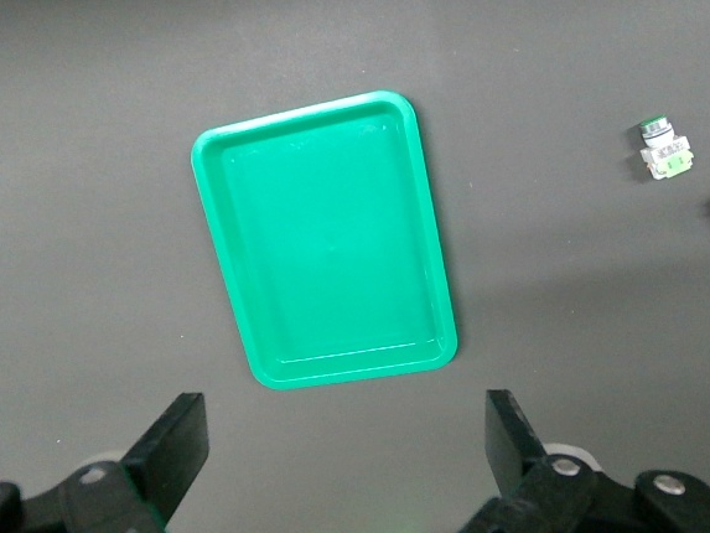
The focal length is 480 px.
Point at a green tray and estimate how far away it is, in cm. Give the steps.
Position in the image: (325, 244)
Opposite edges: (298, 109), (352, 380)
Size in the image = √((352 − 298)² + (380 − 109)²) = 276 px
Actual size ≈ 33.2 cm
Depth = focal length × actual size ÷ size in the image = 480 × 33.2 ÷ 276 = 57.7 cm
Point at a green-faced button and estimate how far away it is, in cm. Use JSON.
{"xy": [663, 154], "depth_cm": 50.7}
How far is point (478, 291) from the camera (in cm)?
58.1
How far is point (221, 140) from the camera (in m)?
0.555
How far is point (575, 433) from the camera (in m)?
0.609
